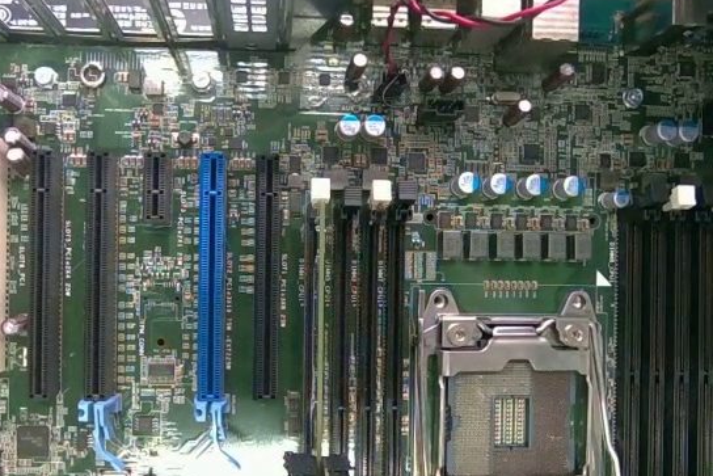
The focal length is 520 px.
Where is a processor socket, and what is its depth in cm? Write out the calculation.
Pixel: (513, 459)
Edges: (412, 417), (607, 421)
Size in pixels = √((607 − 412)² + (421 − 417)²) = 195 px
Real size ≈ 7.9 cm
Distance from the camera = focal length × real size ÷ size in pixels = 520 × 7.9 ÷ 195 = 21.1 cm
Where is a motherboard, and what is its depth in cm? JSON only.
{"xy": [207, 265], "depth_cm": 19.3}
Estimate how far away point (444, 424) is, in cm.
20.0
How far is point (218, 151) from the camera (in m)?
0.198
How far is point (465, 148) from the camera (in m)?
0.204
